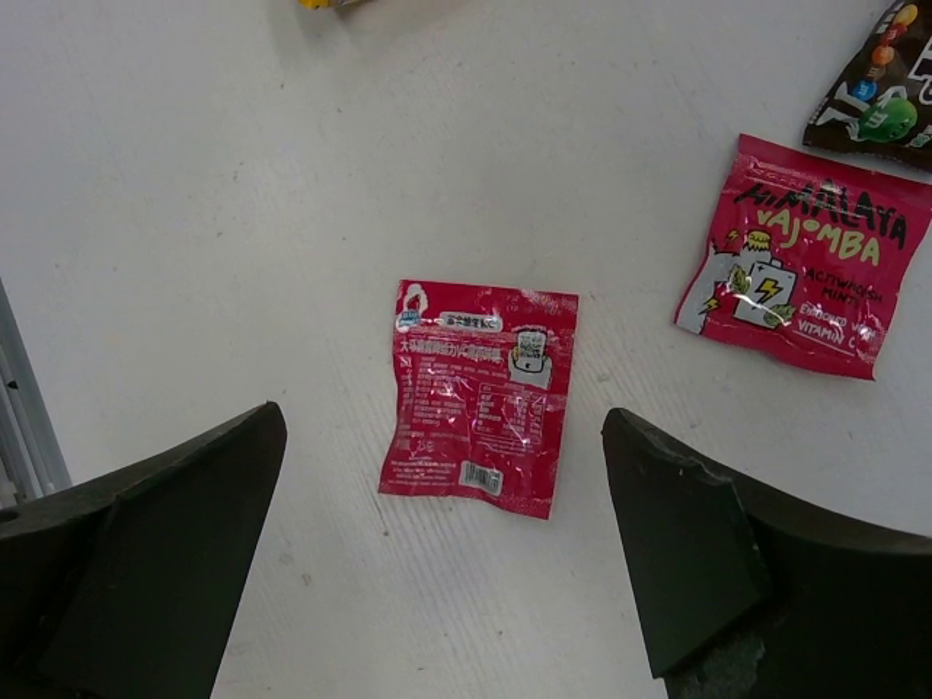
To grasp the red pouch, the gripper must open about eighty-two millimetres.
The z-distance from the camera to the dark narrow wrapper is two hundred forty-eight millimetres.
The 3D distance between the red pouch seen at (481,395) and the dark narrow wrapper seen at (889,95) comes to two hundred twenty-five millimetres.
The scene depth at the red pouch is two hundred seventy-eight millimetres.
